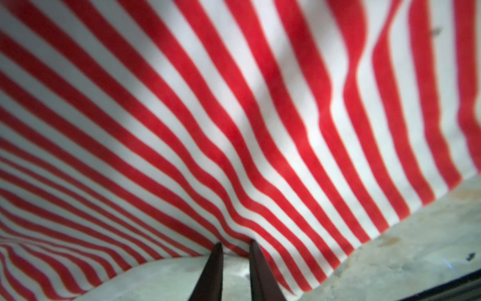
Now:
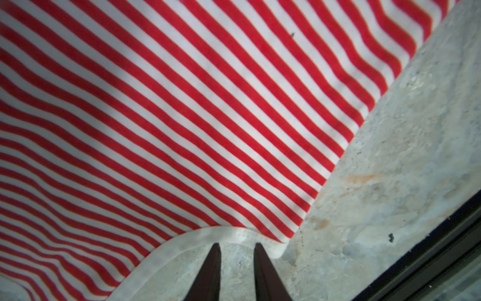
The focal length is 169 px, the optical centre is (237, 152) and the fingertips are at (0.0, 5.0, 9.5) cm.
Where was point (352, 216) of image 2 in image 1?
[435, 235]
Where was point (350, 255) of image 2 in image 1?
[410, 270]
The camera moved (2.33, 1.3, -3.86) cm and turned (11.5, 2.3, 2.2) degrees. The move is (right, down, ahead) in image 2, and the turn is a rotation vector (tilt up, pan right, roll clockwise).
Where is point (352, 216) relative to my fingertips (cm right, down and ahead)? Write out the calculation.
Same point in image 1: (435, 235)
Lens distortion: small
Corrected for the turn = (435, 235) rotated by (-11.5, -2.3, -2.2) degrees = (446, 268)
Parallax in x = 446 - 352 = 94 px
Pixels from centre = 446 - 237 = 209 px
Depth = (focal length * move right - pixels from centre * move ahead) / parallax = (169 * 2.33 - 209 * (-3.86)) / 94 = (393.77 - (-806.74)) / 94 = 1200.51 / 94 = 12.8 cm
Right of the camera: about 8.8 cm
Down from the camera: about 4.5 cm
Offset = (right, down, depth) - fingertips = (8.8, 4.5, 12.8) - (0.0, 5.0, 9.5) = (8.8, -0.5, 3.3) cm
Would the fingertips close on that exact spot? no
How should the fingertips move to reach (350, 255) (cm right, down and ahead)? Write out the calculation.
Same point in image 1: (410, 270)
Lens distortion: small
Corrected for the turn = (410, 270) rotated by (-11.5, -2.3, -2.2) degrees = (431, 314)
Parallax in x = 431 - 350 = 81 px
Pixels from centre = 431 - 237 = 194 px
Depth = (focal length * move right - pixels from centre * move ahead) / parallax = (169 * 2.33 - 194 * (-3.86)) / 81 = (393.77 - (-748.84)) / 81 = 1142.61 / 81 = 14.1 cm
Right of the camera: about 9.5 cm
Down from the camera: about 8.1 cm
Offset = (right, down, depth) - fingertips = (9.5, 8.1, 14.1) - (0.0, 5.0, 9.5) = (9.5, 3.1, 4.6) cm
Would the fingertips close on that exact spot? no
